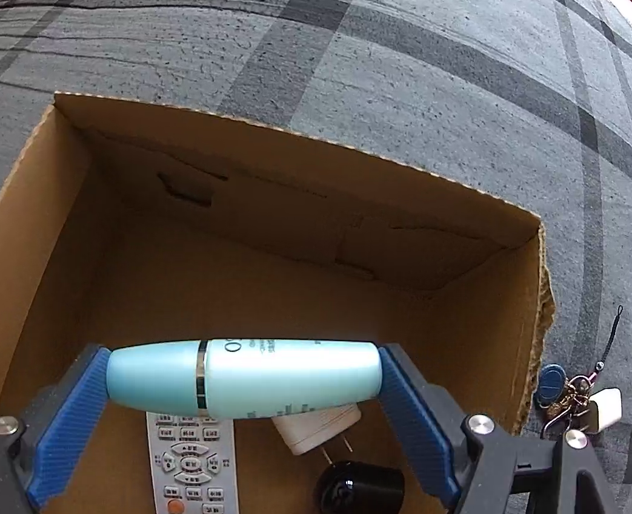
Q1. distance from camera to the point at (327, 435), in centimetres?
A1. 17.6 centimetres

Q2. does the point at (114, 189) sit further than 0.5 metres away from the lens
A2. Nope

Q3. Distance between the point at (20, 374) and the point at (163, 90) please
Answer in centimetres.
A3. 23.5 centimetres

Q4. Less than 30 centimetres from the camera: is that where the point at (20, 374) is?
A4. Yep

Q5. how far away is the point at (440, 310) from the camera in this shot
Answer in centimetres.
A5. 21.6 centimetres

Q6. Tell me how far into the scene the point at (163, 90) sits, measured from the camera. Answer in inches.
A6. 10.3 inches

